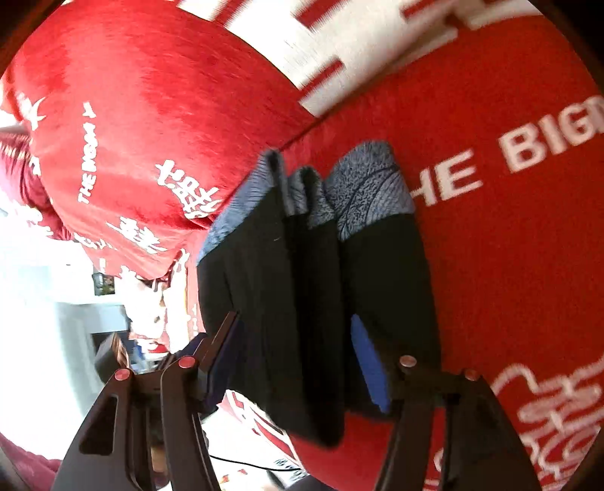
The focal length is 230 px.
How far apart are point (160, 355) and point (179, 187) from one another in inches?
65.66

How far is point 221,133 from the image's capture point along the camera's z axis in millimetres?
220

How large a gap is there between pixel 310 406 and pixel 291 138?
9.47 inches

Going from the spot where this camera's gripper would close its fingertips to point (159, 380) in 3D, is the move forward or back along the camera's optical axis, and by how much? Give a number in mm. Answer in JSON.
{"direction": "back", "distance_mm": 60}

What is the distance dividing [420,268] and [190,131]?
26.6cm

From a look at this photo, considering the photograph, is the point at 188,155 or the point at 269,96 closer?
the point at 269,96

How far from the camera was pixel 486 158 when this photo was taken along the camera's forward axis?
9.3cm

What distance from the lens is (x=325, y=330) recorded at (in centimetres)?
13.1

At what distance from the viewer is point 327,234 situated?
0.455 feet

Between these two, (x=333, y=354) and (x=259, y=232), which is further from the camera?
(x=259, y=232)

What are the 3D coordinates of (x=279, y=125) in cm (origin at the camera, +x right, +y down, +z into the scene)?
(-1.7, -12.8, 20.2)

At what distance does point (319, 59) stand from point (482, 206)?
155mm

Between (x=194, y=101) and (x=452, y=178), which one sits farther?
(x=194, y=101)

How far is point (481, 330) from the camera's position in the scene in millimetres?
93

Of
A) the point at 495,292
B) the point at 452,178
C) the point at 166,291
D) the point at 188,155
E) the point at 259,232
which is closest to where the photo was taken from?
the point at 495,292

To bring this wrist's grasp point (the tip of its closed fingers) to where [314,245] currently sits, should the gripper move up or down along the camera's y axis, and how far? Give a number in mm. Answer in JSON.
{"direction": "up", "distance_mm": 43}

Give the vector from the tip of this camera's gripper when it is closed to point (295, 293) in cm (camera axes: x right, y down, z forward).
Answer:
(-0.2, -1.5, 1.1)

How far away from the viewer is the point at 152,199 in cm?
40.9

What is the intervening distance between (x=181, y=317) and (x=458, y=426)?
0.776m

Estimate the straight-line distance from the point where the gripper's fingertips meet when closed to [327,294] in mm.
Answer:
22

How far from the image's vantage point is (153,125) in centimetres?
21.7

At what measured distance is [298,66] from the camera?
141 mm

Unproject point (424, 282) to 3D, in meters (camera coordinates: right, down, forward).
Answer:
(0.066, 0.013, 0.109)

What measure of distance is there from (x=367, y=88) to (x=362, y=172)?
10.5 cm

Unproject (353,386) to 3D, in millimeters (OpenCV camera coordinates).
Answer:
(33, 75, 118)

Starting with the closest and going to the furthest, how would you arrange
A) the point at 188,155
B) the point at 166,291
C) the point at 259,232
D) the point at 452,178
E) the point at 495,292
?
the point at 495,292, the point at 452,178, the point at 259,232, the point at 188,155, the point at 166,291

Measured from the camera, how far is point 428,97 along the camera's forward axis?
0.119 m
